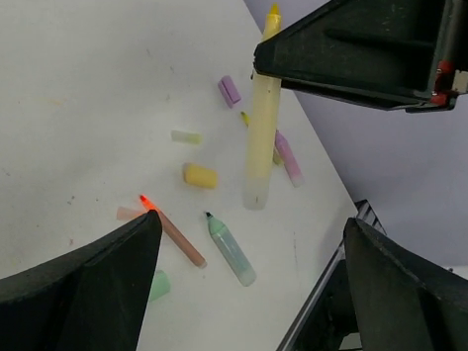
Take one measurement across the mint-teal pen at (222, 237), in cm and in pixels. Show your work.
Actual span ≈ 10.6 cm
Edges: (206, 212), (252, 283)
Span in pixels = √((252 − 206)² + (283 − 212)²) = 85 px
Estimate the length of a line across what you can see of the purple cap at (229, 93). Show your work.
Actual span ≈ 4.0 cm
Edges: (222, 78), (235, 103)
Span in pixels = √((235 − 222)² + (103 − 78)²) = 28 px
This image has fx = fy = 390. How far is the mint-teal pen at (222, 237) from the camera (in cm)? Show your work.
Distance = focal length × actual span / span in pixels = 390 × 10.6 / 85 = 48.6 cm
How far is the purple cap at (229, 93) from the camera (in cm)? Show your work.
Distance = focal length × actual span / span in pixels = 390 × 4.0 / 28 = 55.7 cm
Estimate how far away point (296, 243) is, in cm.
58.7
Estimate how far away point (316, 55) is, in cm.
18.0
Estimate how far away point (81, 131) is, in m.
0.381
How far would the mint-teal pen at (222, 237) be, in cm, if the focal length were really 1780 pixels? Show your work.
Distance = focal length × actual span / span in pixels = 1780 × 10.6 / 85 = 222.0 cm
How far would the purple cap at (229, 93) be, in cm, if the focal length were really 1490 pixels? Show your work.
Distance = focal length × actual span / span in pixels = 1490 × 4.0 / 28 = 212.9 cm
